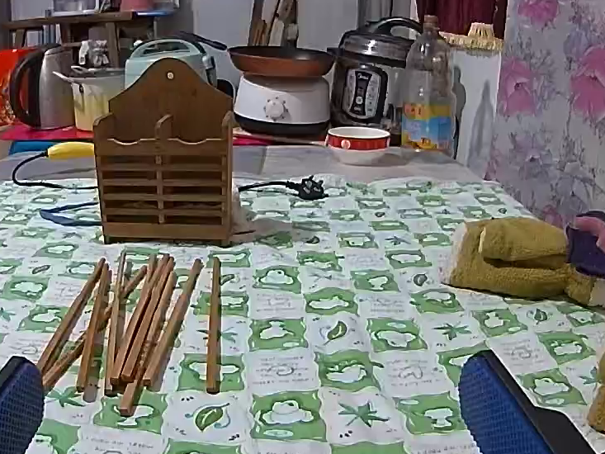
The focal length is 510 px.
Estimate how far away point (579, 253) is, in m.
0.388
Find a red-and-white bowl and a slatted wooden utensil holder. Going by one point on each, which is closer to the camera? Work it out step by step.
Red-and-white bowl: pixel (351, 142), depth ≈ 91.5 cm
Slatted wooden utensil holder: pixel (163, 139), depth ≈ 51.7 cm
Comparison: 51.7 < 91.5
Answer: slatted wooden utensil holder
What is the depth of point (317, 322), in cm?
39.0
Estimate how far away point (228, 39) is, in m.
2.595
